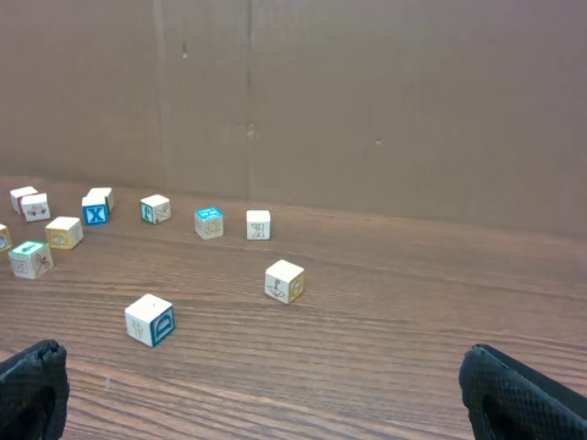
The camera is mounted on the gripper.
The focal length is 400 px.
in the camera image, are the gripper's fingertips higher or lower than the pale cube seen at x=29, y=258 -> In the camera image, the gripper's fingertips appear lower than the pale cube seen at x=29, y=258.
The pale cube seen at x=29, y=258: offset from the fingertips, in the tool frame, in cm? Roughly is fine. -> It's 26 centimeters left, 14 centimeters down and 29 centimeters forward in the gripper's frame.
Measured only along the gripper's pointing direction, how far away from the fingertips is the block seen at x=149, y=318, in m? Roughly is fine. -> Around 0.20 meters to go.
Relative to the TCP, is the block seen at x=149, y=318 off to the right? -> No.
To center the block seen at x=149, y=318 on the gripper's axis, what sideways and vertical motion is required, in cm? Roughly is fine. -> The in-plane displacement from the gripper axis to the block seen at x=149, y=318 amounts to 11 centimeters left and 15 centimeters down.
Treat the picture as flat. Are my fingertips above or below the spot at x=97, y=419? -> The fingertips appear above the spot at x=97, y=419 in the picture.
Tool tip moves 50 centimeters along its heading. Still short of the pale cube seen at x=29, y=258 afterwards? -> No.
